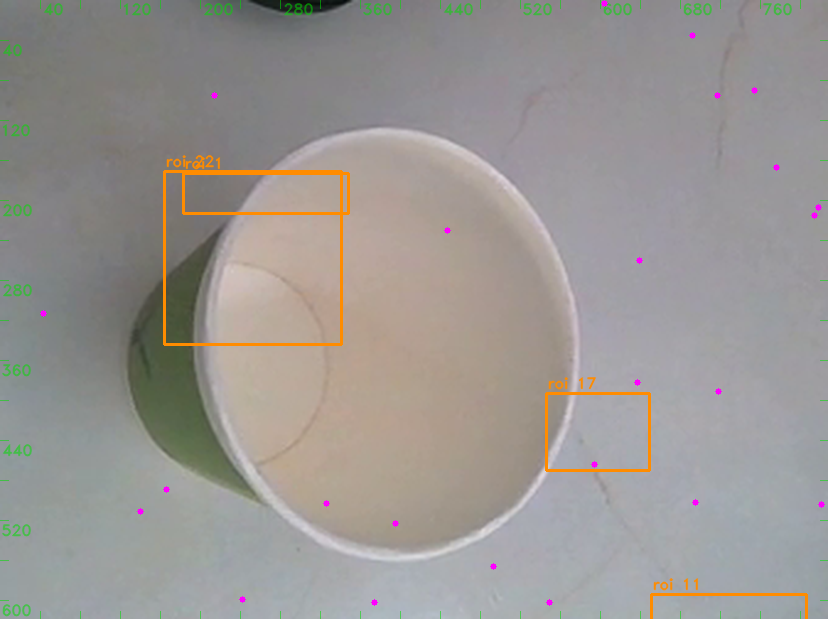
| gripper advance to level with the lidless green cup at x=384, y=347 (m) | 0.16 |
